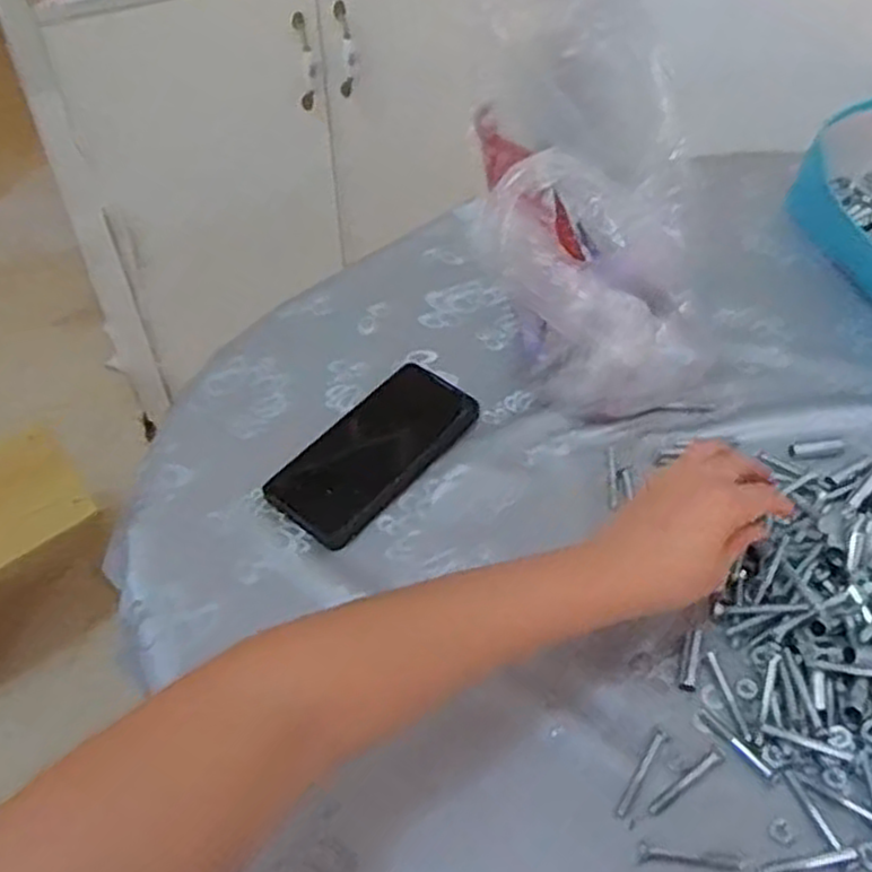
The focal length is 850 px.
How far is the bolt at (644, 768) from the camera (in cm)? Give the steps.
Edges: (662, 730), (617, 818)
Physical size across the view ≈ 5.6 cm
Size in the image = √((662 - 617)² + (818 - 730)²) = 99 px
Depth = focal length × physical size / size in the image = 850 × 5.6 / 99 = 48.1 cm
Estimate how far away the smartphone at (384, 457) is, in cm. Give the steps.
Edges: (296, 524), (447, 381)
Physical size across the view ≈ 15.5 cm
Size in the image = √((447 - 296)² + (524 - 381)²) = 208 px
Depth = focal length × physical size / size in the image = 850 × 15.5 / 208 = 63.3 cm
